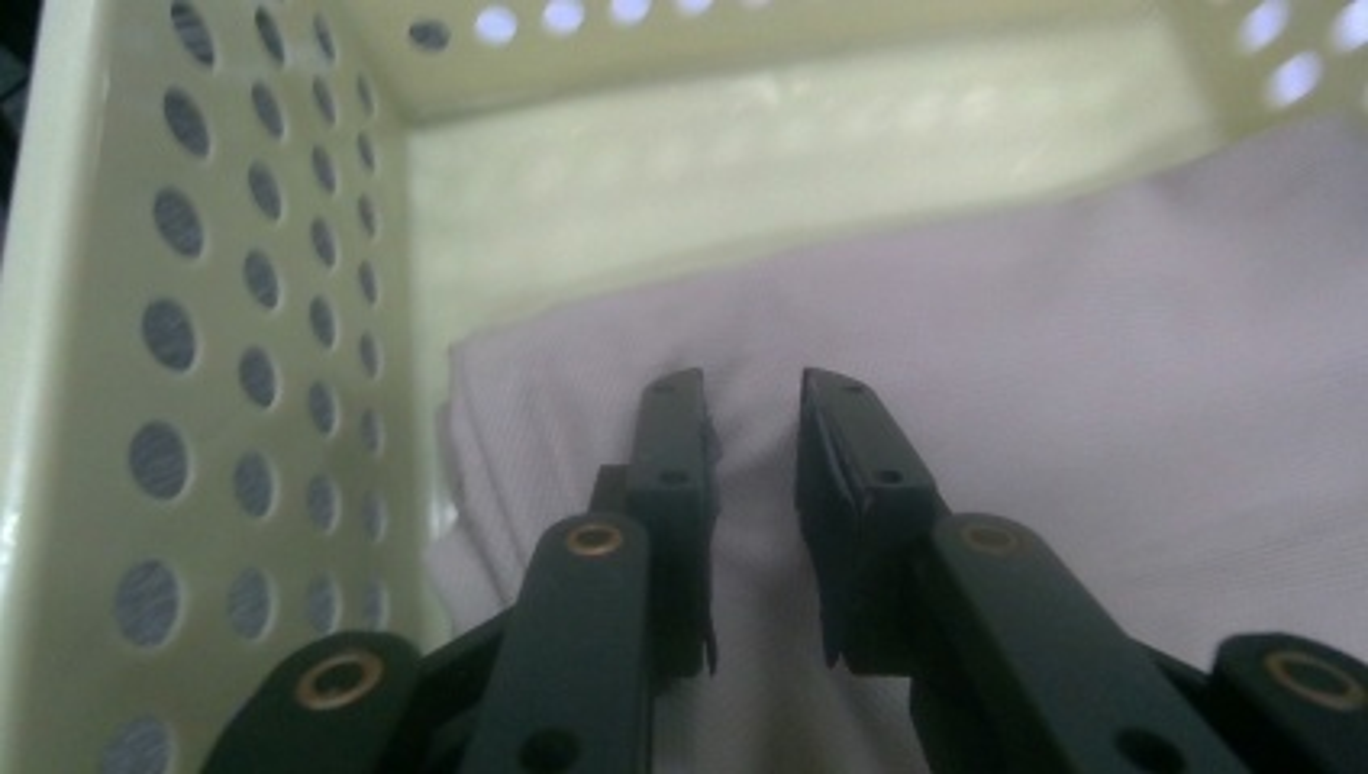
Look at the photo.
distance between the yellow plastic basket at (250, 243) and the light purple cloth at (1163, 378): 16.7 cm
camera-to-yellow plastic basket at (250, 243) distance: 10.0 cm
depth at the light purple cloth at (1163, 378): 14.3 cm
